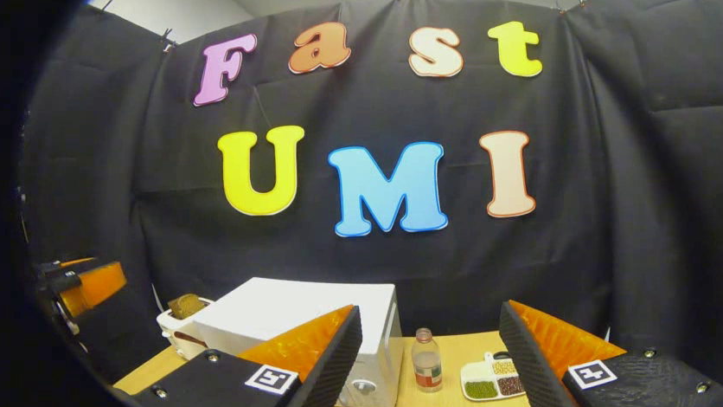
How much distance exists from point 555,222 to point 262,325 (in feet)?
2.829

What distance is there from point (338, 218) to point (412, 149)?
32.3 centimetres

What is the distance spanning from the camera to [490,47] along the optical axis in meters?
0.748

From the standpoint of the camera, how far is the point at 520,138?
28.97 inches

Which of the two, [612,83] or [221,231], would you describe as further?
[221,231]

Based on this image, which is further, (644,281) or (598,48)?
(598,48)

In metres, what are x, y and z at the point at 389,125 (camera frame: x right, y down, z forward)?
(0.079, -0.269, 0.807)

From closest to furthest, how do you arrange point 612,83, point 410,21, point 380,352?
point 380,352
point 612,83
point 410,21

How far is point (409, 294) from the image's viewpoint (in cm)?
80.7

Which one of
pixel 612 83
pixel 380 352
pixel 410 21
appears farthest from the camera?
pixel 410 21

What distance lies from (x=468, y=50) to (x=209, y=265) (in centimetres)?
126.1

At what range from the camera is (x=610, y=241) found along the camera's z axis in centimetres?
62.5

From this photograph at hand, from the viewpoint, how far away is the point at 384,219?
2.675ft

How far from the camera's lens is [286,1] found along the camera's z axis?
1264 mm

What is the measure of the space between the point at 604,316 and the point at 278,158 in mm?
1289

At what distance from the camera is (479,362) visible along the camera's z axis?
526 millimetres

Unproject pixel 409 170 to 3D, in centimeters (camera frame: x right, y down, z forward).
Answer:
(14.0, -11.1, 80.1)

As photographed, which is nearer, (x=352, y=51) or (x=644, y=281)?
(x=644, y=281)

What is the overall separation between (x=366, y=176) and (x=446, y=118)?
1.041 ft

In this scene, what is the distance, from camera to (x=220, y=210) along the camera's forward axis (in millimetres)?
901

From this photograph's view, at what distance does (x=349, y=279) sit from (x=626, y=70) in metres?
1.174

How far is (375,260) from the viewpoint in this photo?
2.712 feet

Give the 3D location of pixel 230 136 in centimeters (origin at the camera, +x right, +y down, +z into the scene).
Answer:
(-47.9, -25.5, 88.2)
